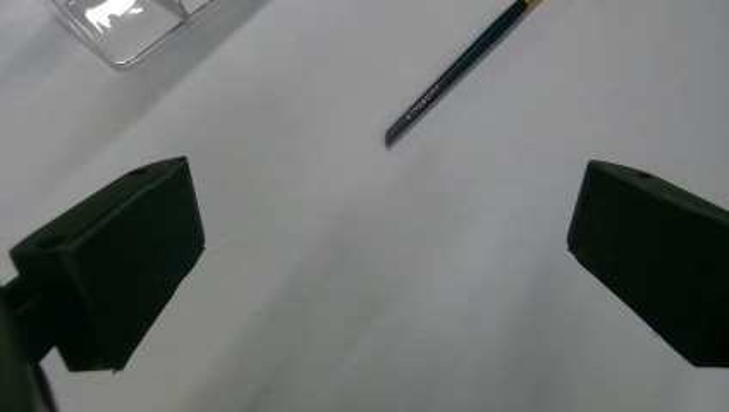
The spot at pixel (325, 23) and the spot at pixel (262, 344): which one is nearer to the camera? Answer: the spot at pixel (262, 344)
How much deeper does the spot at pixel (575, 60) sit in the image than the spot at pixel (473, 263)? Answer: about 1.4 in
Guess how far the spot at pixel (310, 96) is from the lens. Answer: about 7.0 in
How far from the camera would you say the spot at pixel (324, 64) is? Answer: about 7.3 in
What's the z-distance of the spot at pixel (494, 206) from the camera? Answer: about 6.4 in
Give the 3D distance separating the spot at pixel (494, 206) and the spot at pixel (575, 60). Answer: about 3.7 in
